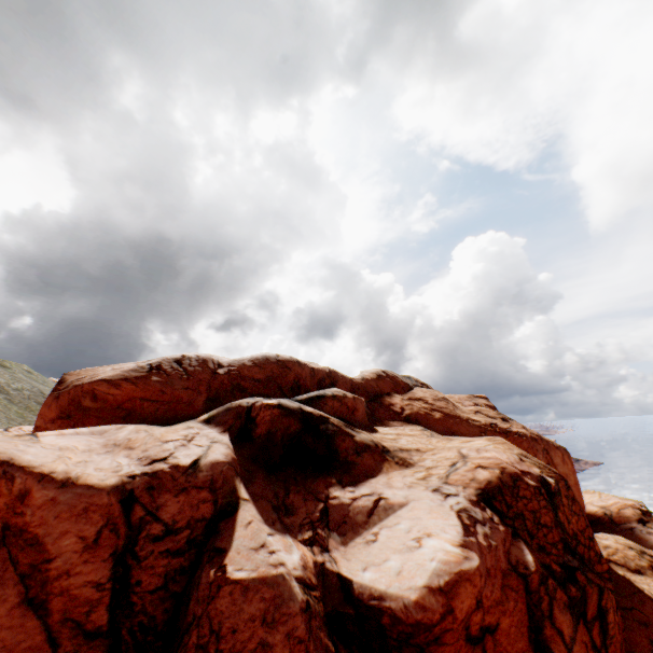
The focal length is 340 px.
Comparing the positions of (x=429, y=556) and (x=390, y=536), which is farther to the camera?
(x=390, y=536)

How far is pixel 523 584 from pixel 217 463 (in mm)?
13200

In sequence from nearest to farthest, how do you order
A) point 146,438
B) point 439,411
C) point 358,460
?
point 146,438, point 358,460, point 439,411

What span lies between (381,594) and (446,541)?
3.09 metres

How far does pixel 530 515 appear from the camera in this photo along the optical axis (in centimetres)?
1604

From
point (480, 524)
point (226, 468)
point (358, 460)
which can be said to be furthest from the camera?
point (358, 460)

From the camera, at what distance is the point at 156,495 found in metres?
14.4

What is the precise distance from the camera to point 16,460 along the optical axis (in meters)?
12.8

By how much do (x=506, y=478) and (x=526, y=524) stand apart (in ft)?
6.94

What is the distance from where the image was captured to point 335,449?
20.2 m

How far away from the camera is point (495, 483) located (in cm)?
1721

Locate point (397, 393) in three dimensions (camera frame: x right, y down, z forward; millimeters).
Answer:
(6927, 6881, 34270)

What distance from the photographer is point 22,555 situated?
11.5 meters

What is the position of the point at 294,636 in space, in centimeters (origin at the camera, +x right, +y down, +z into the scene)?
(-99, 962, 1073)

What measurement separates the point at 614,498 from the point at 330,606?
41841 millimetres

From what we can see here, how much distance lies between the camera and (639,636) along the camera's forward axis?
1633cm

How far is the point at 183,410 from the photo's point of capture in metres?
24.3

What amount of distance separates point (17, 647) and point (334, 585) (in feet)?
33.9

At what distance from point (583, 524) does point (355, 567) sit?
13.4m

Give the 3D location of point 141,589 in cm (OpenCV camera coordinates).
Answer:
(-675, 968, 1257)

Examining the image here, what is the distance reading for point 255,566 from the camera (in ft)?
39.9

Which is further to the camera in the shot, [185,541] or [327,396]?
[327,396]

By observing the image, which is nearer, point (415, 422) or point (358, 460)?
point (358, 460)
